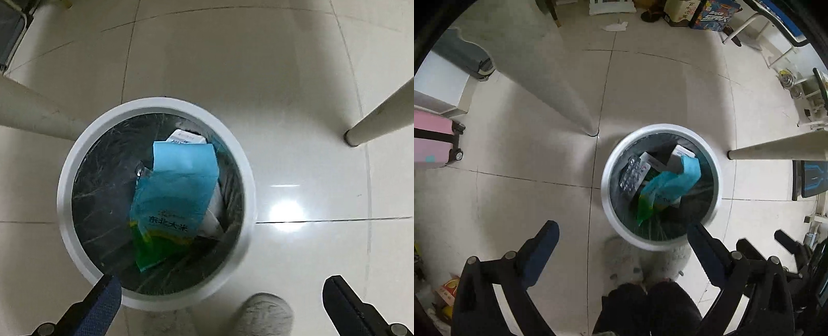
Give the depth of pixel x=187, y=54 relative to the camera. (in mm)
489 mm
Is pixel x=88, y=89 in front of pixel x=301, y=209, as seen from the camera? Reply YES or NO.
NO
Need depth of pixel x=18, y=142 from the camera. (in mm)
525 mm
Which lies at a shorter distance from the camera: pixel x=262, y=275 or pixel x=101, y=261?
Pixel x=101, y=261
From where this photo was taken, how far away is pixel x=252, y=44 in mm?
475 mm
